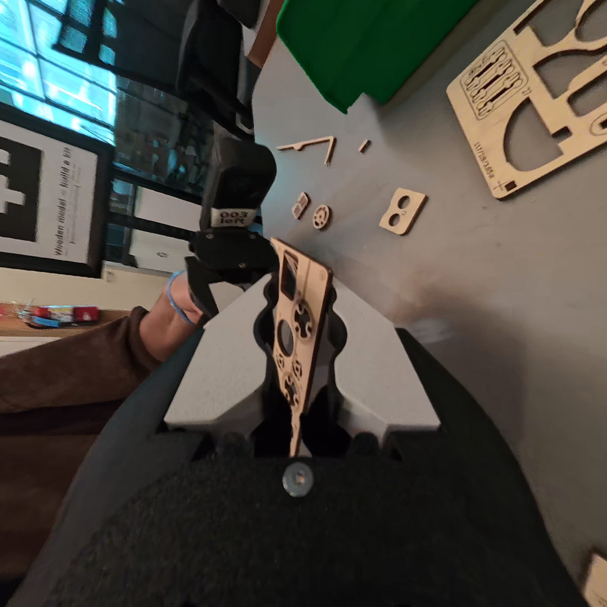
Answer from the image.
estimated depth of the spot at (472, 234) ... 147 mm
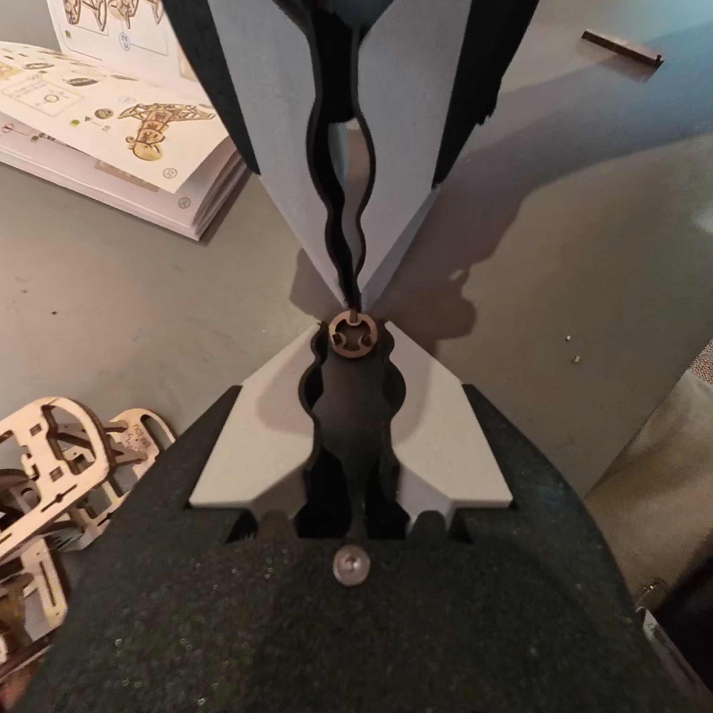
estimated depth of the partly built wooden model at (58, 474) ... 97 mm
